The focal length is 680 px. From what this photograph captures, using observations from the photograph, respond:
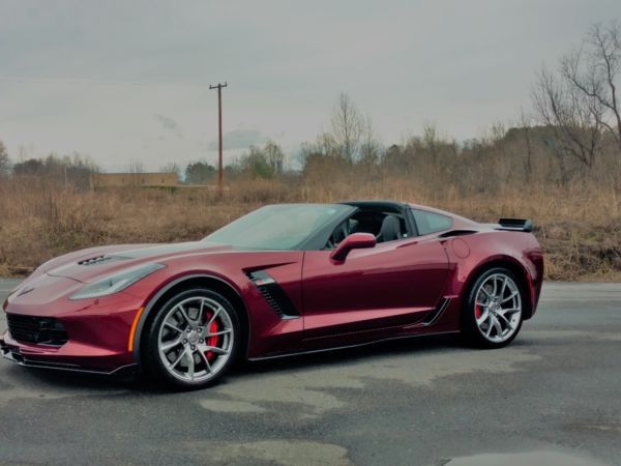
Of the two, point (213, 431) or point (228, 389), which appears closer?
point (213, 431)

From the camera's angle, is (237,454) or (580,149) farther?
(580,149)

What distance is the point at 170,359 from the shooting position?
4.53m

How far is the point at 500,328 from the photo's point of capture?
616 cm

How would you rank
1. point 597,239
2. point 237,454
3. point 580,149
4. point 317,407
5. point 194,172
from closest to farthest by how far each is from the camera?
1. point 237,454
2. point 317,407
3. point 597,239
4. point 580,149
5. point 194,172

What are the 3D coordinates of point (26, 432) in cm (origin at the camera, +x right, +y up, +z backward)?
(-156, -109, -365)

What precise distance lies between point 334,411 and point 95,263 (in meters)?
2.09

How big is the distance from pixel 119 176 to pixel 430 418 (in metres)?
21.8

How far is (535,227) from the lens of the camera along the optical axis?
16409 mm

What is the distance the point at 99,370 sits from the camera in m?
4.30

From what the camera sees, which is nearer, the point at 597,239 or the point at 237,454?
the point at 237,454

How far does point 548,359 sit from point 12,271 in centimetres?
1021

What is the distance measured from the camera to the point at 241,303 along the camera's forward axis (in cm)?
473

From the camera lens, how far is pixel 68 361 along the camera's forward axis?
4.28 metres

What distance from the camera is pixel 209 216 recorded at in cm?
1959

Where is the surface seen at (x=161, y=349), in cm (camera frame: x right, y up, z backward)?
(-97, -76, -441)

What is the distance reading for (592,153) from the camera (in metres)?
32.1

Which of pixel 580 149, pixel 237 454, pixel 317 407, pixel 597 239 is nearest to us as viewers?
pixel 237 454

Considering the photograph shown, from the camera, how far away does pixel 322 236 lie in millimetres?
5329

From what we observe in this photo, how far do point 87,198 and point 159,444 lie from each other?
592 inches

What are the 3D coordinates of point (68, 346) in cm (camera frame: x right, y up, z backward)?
(-154, -72, -428)

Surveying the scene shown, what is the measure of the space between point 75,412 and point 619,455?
3.02 metres

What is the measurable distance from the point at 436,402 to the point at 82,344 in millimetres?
2303
